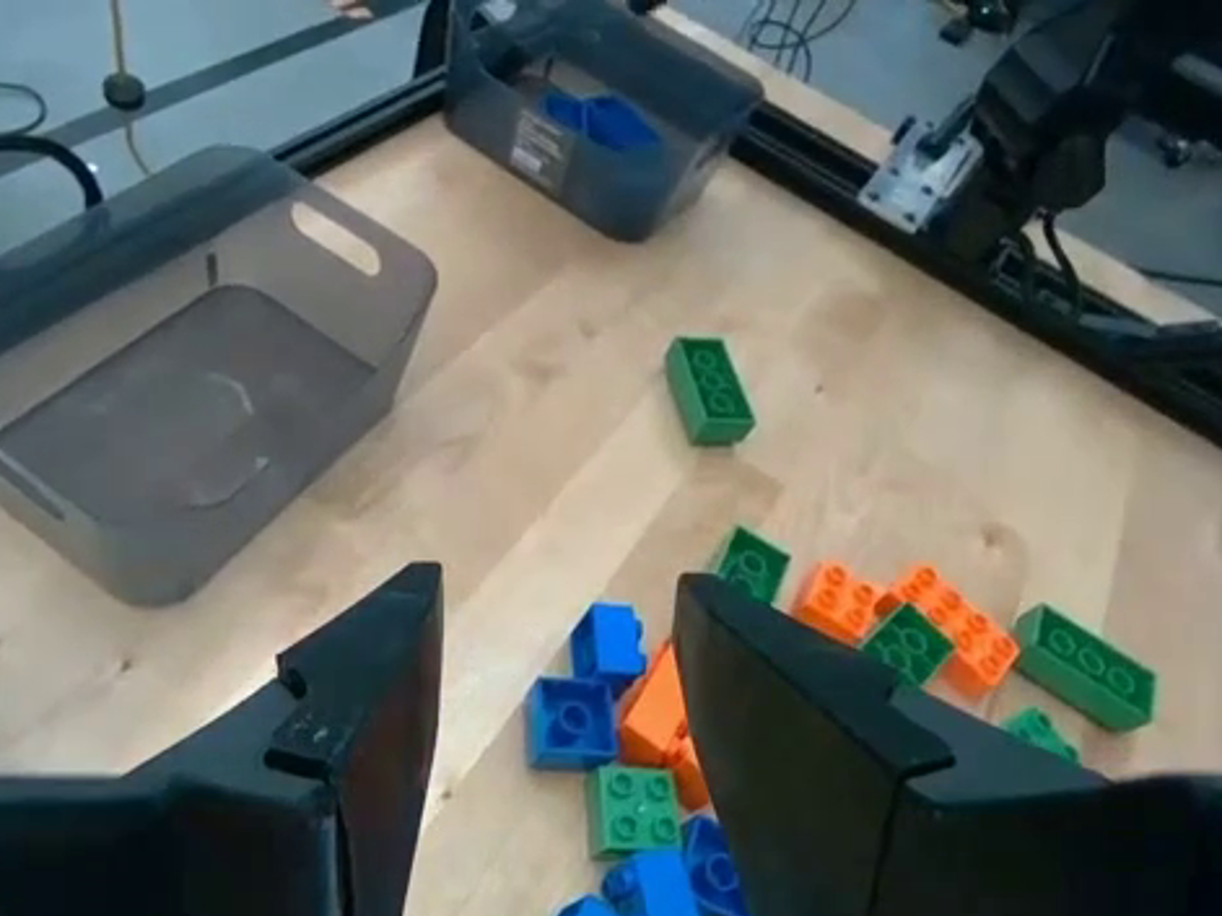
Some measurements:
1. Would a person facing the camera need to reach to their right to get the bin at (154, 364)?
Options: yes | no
yes
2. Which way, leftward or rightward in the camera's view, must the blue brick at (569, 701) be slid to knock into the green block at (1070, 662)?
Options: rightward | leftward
rightward
